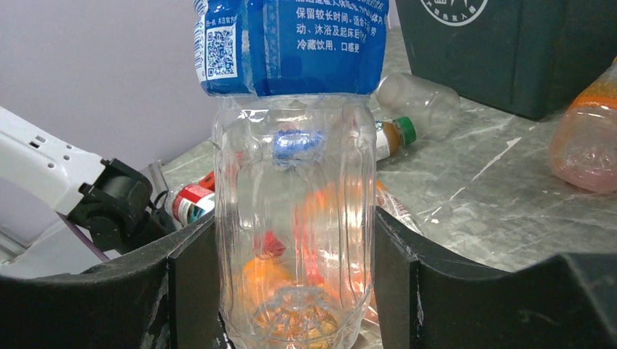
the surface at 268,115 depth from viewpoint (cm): 10.2
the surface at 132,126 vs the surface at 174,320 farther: surface at 132,126
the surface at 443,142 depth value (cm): 45.5
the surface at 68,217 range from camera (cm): 35.7
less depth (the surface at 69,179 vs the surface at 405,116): surface at 69,179
